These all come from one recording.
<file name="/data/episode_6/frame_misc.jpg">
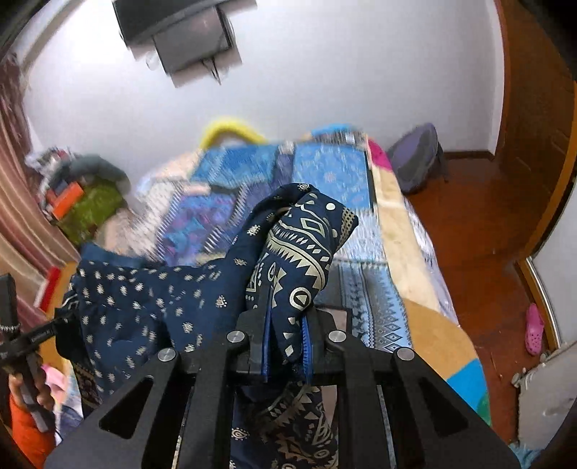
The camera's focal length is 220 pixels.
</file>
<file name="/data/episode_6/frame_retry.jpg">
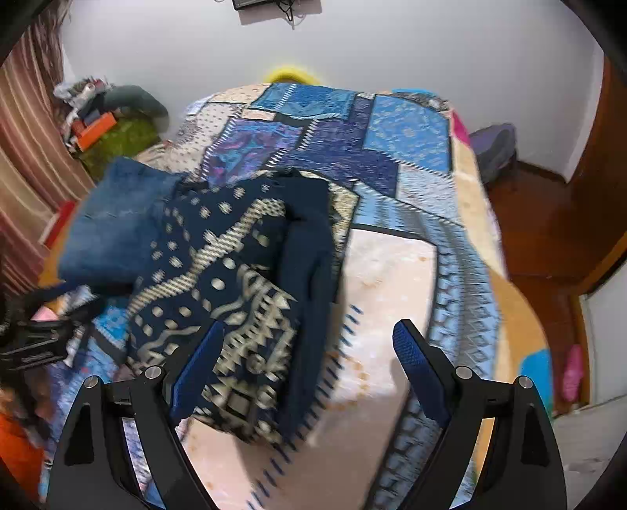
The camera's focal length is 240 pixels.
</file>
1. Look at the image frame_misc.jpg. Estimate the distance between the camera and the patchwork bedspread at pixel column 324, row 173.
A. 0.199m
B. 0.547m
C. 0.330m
B.
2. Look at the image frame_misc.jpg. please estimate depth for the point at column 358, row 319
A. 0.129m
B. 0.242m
B.
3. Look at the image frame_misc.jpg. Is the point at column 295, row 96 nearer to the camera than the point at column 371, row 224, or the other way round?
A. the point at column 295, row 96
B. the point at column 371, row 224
B.
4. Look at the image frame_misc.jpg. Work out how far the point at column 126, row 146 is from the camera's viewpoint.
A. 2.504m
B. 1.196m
B.
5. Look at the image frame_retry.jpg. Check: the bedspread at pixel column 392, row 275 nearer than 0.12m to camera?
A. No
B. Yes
A.
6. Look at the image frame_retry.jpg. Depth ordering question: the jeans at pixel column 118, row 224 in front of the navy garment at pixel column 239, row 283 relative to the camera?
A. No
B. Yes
A.
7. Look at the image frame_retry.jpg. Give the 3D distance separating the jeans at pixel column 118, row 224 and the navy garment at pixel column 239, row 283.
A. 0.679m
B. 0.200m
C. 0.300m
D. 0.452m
C.
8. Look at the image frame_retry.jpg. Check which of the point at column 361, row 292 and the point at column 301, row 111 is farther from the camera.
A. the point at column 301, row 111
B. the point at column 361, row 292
A.
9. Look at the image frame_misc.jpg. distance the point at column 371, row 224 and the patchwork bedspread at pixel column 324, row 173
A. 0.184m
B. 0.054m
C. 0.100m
A.
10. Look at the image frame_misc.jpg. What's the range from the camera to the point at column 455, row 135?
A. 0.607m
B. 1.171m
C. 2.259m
B.
